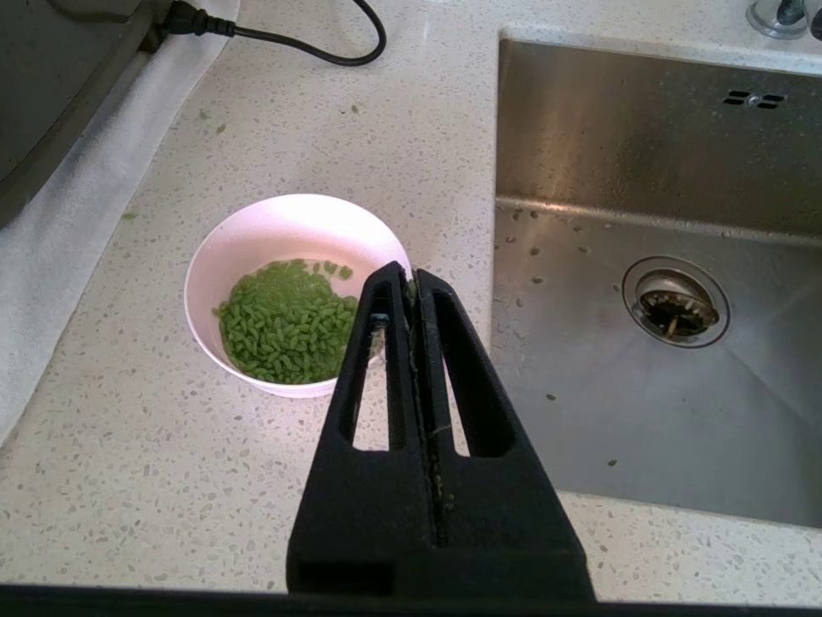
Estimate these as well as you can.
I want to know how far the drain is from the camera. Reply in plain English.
From where the picture was taken, the drain is about 54.8 centimeters away.

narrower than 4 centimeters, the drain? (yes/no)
no

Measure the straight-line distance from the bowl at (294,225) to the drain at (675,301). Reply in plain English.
The Euclidean distance from the bowl at (294,225) to the drain at (675,301) measures 42.9 centimeters.

